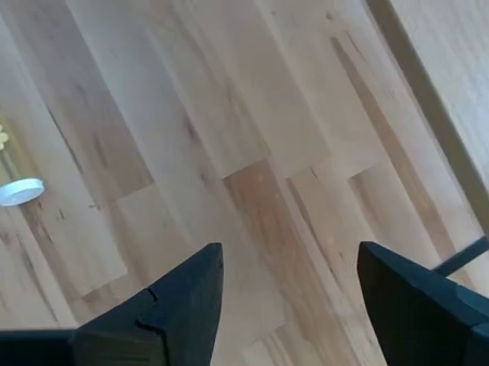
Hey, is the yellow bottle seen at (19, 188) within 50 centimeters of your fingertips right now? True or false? True.
